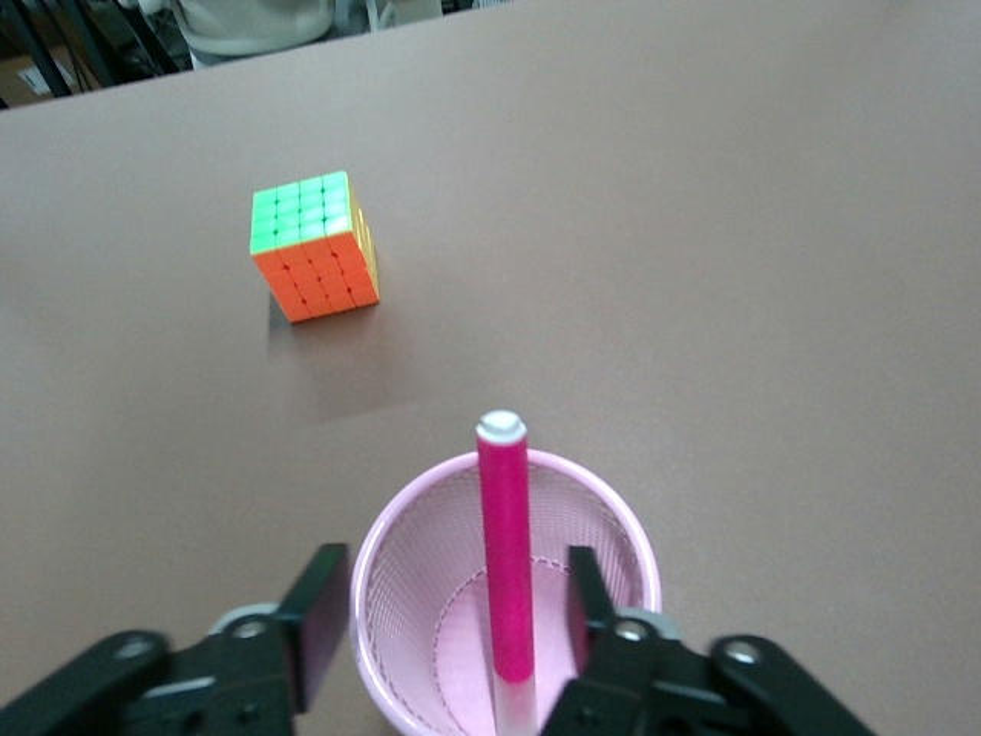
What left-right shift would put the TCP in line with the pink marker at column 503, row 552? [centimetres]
1.3 centimetres to the right
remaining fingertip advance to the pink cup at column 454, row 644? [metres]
~0.077 metres
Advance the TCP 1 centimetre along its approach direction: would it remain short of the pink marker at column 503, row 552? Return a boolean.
true
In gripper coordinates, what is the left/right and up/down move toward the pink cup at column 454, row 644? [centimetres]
0.6 centimetres to the left and 5.7 centimetres down
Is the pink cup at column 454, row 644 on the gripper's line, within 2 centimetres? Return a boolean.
false
